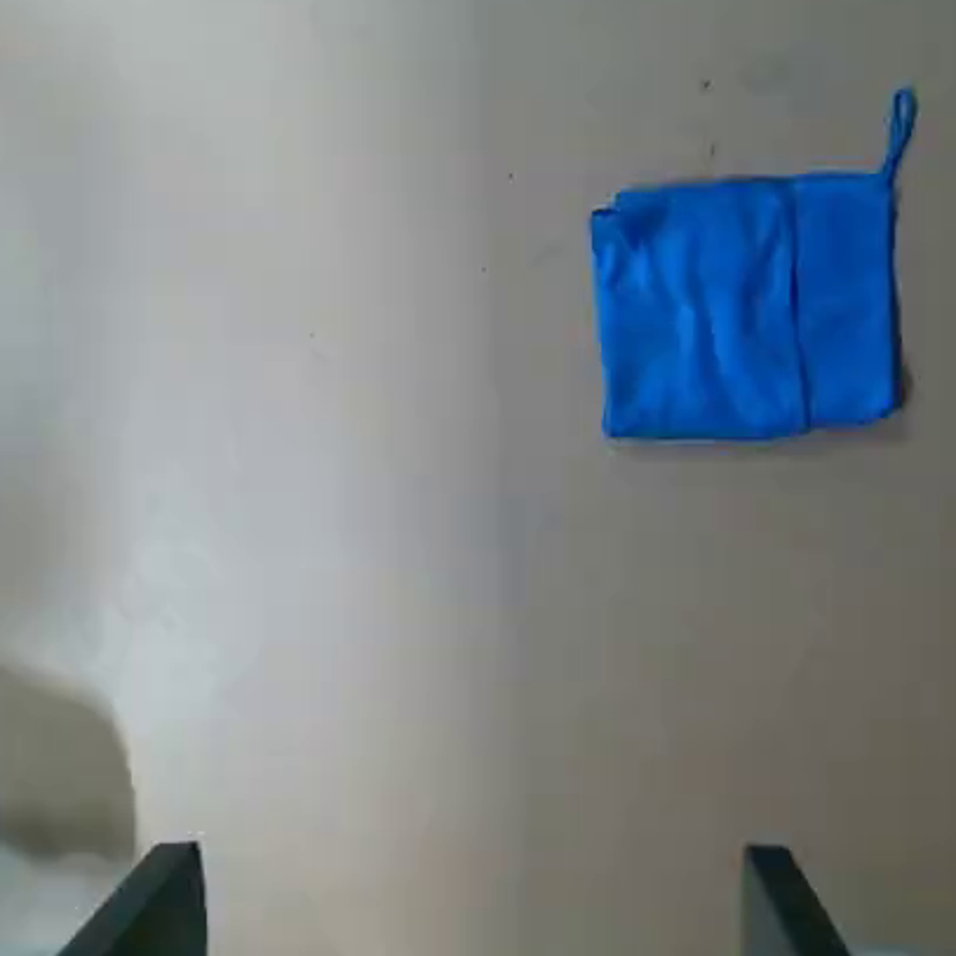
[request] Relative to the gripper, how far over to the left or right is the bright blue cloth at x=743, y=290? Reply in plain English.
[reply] Compared with the fingertips, the bright blue cloth at x=743, y=290 sits off to the side by 131 millimeters to the right.
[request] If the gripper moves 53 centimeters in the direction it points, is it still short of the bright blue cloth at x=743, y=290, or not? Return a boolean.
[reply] false
